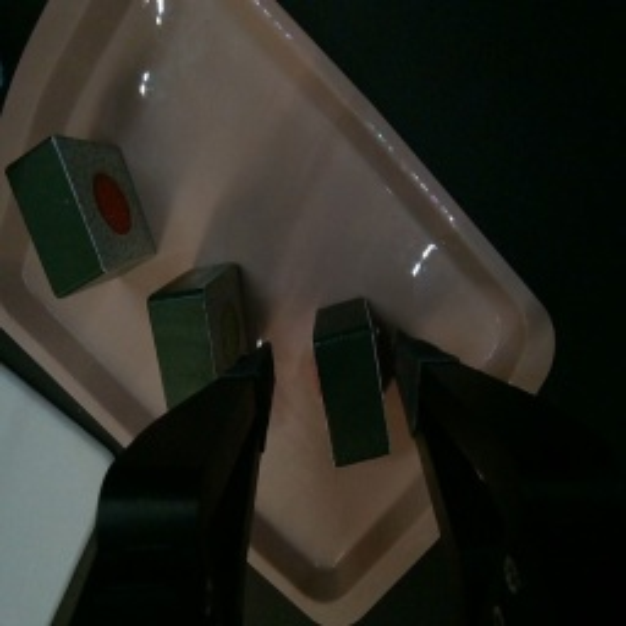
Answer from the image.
I need to know: is the point at 536,118 over 60 millimetres from the camera? (yes/no)
Answer:
Yes.
Depth estimate for the point at 348,128, please. Answer in mm.
Answer:
149
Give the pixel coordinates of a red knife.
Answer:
Can't see any red knife.
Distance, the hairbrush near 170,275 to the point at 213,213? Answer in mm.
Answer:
No hairbrush in this image.
